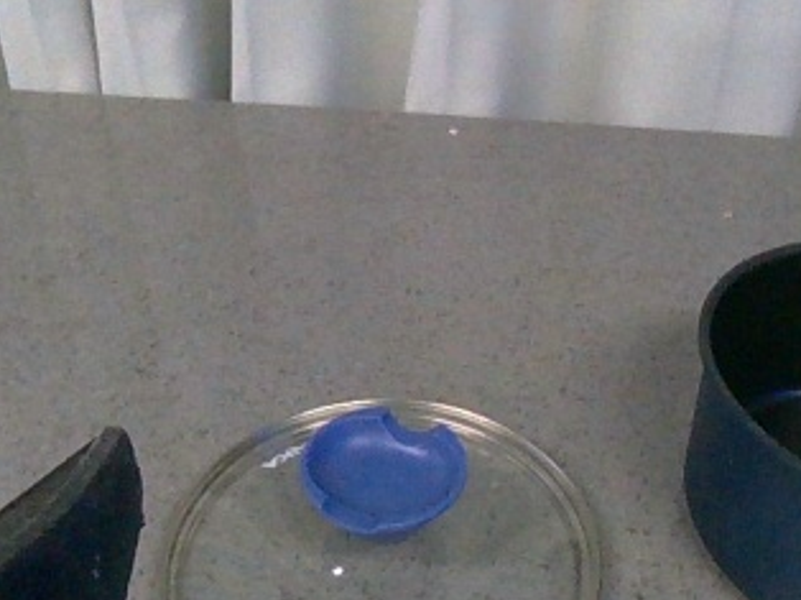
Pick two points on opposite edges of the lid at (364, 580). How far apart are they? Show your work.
Actual size ~ 16.6 cm
Opposite edges: (159, 580), (600, 580)
Size in the image = 600 - 159 = 441 px
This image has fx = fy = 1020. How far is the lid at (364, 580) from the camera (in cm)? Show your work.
Distance = focal length * actual size / size in the image = 1020 * 16.6 / 441 = 38.4 cm
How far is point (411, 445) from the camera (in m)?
0.38
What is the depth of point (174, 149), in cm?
69.8
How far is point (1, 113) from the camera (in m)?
0.75
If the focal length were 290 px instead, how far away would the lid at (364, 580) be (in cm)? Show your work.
Distance = focal length * actual size / size in the image = 290 * 16.6 / 441 = 10.9 cm
